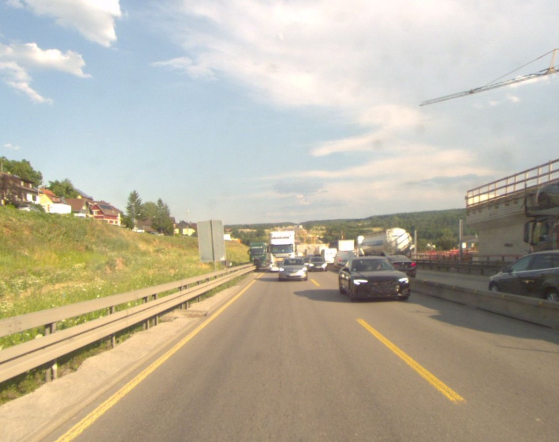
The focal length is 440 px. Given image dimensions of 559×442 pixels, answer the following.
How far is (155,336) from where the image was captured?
9.13 metres

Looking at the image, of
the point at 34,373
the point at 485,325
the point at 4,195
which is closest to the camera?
the point at 34,373

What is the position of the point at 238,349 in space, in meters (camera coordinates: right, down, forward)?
(-0.75, 2.39, 7.85)

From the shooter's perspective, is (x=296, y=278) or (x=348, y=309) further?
(x=296, y=278)

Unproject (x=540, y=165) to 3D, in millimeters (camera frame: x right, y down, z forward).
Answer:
(15667, -3198, 26615)

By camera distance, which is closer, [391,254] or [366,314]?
[366,314]

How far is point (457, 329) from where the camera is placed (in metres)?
9.08

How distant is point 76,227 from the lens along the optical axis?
167ft

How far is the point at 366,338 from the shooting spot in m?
8.41

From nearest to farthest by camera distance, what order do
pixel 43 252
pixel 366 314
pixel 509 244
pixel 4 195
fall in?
pixel 366 314 → pixel 509 244 → pixel 43 252 → pixel 4 195

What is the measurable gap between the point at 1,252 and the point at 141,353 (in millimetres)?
29280

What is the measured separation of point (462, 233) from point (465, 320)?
1382 inches

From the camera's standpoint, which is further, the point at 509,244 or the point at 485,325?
the point at 509,244

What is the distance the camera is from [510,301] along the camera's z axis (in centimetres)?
957

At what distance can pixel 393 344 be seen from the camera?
7816 mm

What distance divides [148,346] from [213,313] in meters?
4.88

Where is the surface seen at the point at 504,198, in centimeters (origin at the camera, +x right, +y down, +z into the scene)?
(1597, -148, 3117)

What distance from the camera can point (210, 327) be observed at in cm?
1052

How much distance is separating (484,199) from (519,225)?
648cm

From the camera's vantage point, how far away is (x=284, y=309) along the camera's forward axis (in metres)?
13.3

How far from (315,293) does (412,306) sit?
582 cm

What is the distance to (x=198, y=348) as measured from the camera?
26.1 ft

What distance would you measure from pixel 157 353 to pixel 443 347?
495cm
